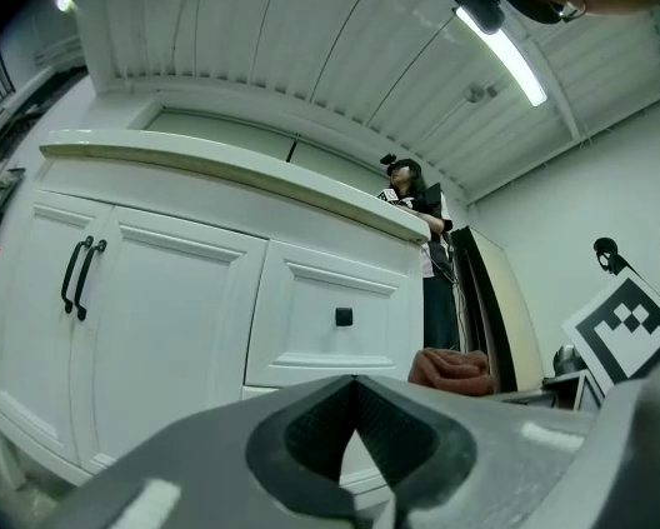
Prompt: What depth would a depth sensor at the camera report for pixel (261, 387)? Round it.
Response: 23 cm.

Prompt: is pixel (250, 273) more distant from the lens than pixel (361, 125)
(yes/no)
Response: No.

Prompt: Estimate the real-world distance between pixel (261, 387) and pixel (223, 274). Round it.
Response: 18 cm.

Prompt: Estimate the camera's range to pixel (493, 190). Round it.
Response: 208 cm.

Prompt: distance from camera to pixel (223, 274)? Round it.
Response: 27 cm.

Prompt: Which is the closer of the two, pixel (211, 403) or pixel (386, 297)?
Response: Pixel (211, 403).

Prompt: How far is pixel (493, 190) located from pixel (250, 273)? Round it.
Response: 323 cm.

